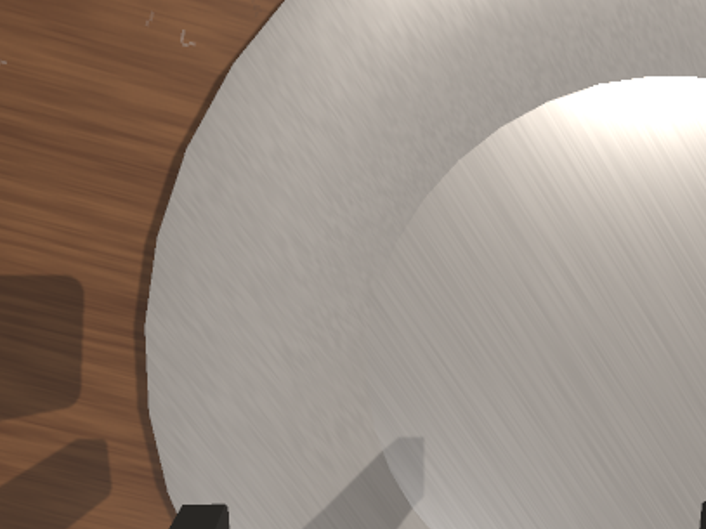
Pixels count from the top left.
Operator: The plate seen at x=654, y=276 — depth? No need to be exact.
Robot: 201 mm, roughly.
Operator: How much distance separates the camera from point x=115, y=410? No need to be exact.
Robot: It's about 220 mm away.
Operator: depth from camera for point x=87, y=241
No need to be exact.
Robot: About 210 mm from the camera.
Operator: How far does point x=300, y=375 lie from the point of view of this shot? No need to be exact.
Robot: I'd say 206 mm.
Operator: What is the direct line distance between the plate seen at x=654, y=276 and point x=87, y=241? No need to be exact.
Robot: Estimated: 145 mm.
